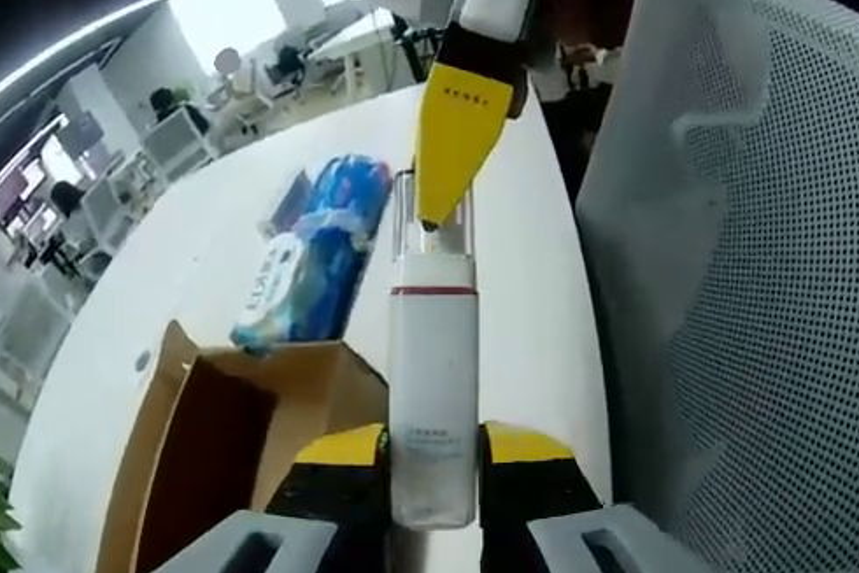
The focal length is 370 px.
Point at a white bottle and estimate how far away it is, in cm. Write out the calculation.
Position in the image: (432, 377)
Edge pixels: (391, 350), (477, 350)
Apparent size = 477 - 391 = 86 px
True size ≈ 2.6 cm
Depth = focal length × true size / apparent size = 370 × 2.6 / 86 = 11.2 cm
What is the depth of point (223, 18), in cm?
393.8
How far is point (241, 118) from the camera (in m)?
3.006
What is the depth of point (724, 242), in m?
0.147
